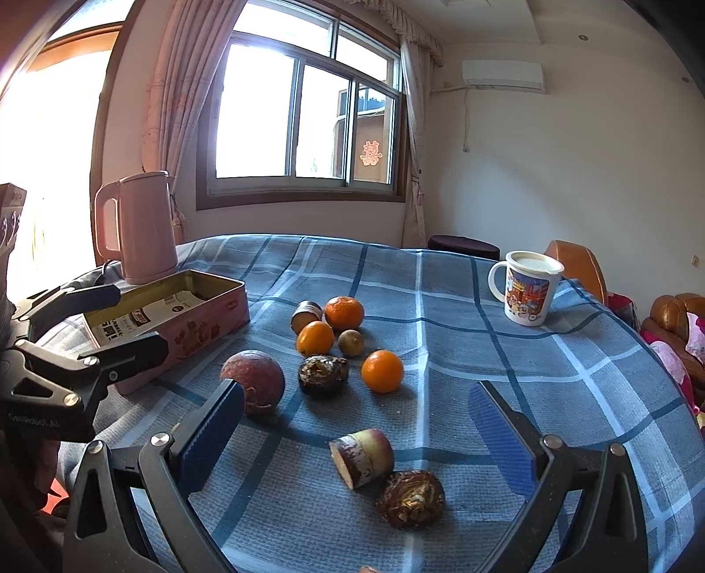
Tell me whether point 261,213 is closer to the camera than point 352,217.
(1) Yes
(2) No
1
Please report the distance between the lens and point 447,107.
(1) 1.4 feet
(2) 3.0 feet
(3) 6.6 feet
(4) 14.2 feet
3
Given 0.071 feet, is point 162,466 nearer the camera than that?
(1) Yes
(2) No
2
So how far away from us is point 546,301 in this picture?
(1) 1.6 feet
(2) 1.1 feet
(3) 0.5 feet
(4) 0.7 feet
2
